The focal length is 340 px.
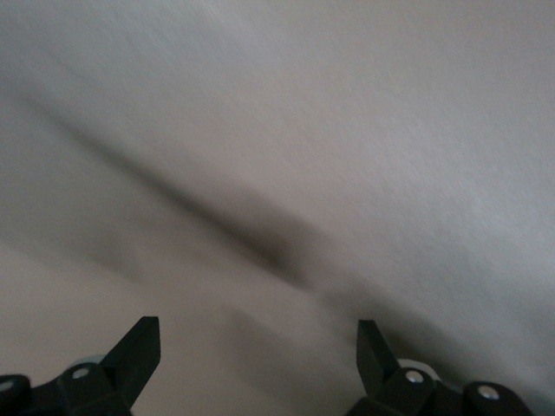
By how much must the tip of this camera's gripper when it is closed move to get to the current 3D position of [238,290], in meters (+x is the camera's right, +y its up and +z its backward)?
(-0.014, 0.017, -0.029)

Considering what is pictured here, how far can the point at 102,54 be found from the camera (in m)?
0.160

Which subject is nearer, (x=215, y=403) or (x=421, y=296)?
(x=421, y=296)

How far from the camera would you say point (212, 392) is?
0.212 m

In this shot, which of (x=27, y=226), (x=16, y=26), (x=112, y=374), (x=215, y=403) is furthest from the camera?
(x=215, y=403)

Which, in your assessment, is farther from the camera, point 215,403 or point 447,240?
point 215,403

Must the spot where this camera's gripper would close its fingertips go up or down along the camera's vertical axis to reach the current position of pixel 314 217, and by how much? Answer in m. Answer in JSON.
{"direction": "up", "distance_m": 0.059}

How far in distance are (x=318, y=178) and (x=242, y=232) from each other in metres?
0.050

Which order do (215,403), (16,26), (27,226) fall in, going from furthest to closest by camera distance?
(215,403)
(27,226)
(16,26)

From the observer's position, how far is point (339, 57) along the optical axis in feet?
0.523

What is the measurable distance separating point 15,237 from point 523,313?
0.962 feet

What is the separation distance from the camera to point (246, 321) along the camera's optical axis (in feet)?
0.649

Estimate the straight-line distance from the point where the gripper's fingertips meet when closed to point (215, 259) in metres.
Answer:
0.050

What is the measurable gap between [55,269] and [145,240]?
5.7 cm

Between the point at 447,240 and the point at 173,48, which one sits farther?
the point at 447,240

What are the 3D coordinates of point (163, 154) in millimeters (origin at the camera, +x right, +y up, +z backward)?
(-60, 29, -173)

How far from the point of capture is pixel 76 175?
17.6 cm

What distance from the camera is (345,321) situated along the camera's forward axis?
0.197 meters

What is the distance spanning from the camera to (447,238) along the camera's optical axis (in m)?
0.183

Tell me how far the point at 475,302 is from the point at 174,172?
7.25 inches

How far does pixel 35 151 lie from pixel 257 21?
0.131 meters

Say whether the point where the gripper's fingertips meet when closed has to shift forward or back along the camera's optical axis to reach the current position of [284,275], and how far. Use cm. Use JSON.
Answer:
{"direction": "forward", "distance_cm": 2.5}

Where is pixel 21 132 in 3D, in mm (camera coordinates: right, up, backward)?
(-133, 41, -171)

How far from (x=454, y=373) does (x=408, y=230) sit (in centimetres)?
10.0

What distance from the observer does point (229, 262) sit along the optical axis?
0.617 ft

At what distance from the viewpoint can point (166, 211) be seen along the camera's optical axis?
0.181m

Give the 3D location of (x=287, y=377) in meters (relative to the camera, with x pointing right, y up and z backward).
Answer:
(0.004, -0.103, -0.208)
